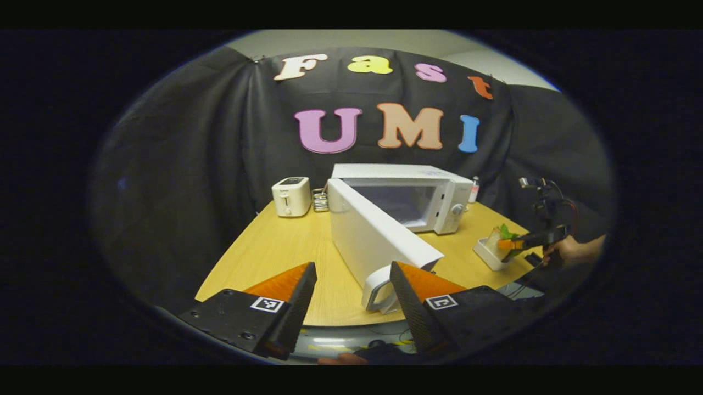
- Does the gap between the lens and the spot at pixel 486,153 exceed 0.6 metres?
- yep
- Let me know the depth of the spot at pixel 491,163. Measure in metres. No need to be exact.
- about 0.83 metres
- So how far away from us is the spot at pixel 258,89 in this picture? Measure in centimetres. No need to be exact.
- about 62 centimetres
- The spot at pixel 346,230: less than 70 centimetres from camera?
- yep
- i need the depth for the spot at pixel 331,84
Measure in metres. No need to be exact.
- about 0.67 metres
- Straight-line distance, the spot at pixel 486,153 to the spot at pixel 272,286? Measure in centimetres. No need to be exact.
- about 119 centimetres
